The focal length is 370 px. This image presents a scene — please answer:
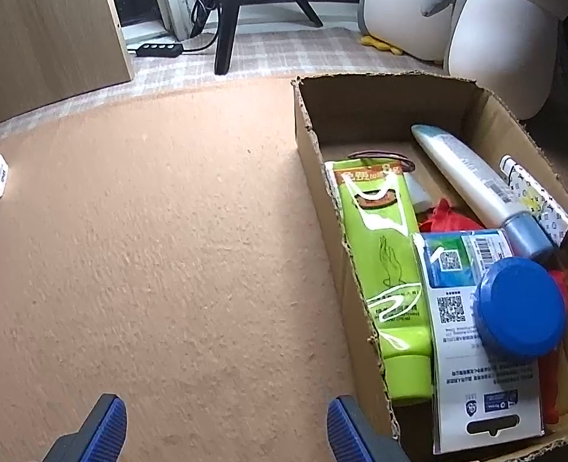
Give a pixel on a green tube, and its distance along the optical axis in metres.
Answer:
(386, 255), 0.190 metres

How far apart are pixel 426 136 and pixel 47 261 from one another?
1.023 ft

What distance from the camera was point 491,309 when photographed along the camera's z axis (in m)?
0.141

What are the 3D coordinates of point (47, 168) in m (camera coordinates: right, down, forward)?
(-0.230, -0.073, 0.308)

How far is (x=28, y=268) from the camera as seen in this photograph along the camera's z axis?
23.8 centimetres

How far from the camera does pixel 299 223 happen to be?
25.4cm

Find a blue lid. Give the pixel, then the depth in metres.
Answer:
[520, 307], 0.138 metres

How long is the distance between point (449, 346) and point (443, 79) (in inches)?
8.52

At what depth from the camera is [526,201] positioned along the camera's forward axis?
0.741 feet

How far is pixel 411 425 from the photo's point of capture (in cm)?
16.8

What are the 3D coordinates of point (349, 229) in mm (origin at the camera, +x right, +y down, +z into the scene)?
(38, -2, 208)

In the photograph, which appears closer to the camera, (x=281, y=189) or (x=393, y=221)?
(x=393, y=221)

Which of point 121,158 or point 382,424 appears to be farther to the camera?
point 121,158

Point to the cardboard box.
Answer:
(309, 143)

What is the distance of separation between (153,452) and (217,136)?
0.829ft

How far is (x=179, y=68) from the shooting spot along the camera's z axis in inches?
15.92

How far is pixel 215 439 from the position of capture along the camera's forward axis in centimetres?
17.0

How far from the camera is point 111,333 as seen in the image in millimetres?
206

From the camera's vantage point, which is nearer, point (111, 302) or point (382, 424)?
point (382, 424)

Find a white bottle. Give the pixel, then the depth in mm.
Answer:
[469, 178], 236 mm

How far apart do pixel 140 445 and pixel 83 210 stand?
0.194m
